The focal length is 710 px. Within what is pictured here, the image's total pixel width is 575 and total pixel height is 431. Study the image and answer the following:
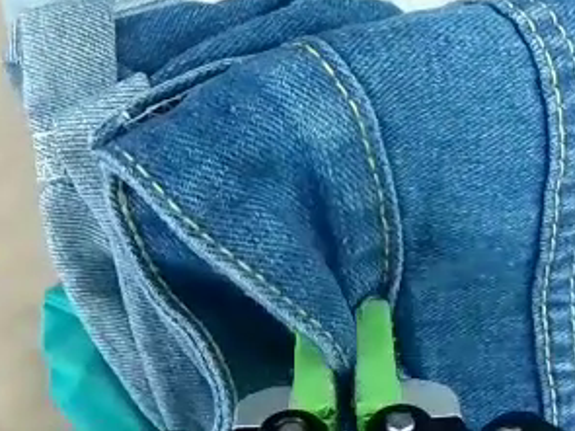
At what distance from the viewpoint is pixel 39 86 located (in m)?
0.154

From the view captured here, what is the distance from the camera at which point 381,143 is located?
0.127 metres

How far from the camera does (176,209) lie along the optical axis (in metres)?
0.112

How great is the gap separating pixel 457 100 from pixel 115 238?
2.69 inches

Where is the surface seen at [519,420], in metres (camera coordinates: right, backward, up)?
(0.036, -0.104, -0.033)

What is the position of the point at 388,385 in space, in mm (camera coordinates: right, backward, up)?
(17, -118, -29)

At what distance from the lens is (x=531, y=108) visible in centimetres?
13.4

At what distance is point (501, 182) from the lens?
0.135 meters

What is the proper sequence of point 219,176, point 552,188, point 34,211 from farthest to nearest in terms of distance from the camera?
1. point 34,211
2. point 552,188
3. point 219,176

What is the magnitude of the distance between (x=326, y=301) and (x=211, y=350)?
0.088ft

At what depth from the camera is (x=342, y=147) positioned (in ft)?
0.405

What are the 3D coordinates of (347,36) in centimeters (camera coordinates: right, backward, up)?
(1.1, -12.9, 3.4)

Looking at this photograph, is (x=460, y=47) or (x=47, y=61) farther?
(x=47, y=61)

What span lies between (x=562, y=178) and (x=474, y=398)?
0.170 feet

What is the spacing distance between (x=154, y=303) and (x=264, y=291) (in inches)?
0.90

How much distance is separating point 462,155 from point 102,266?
8.4cm

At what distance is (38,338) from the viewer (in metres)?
0.268

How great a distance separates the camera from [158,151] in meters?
0.111

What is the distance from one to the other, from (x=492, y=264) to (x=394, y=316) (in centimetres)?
2.2

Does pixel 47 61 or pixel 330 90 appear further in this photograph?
pixel 47 61

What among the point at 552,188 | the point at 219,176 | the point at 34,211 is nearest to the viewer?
the point at 219,176

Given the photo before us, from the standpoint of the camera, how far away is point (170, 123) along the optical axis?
0.112 meters

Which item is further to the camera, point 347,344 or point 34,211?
point 34,211
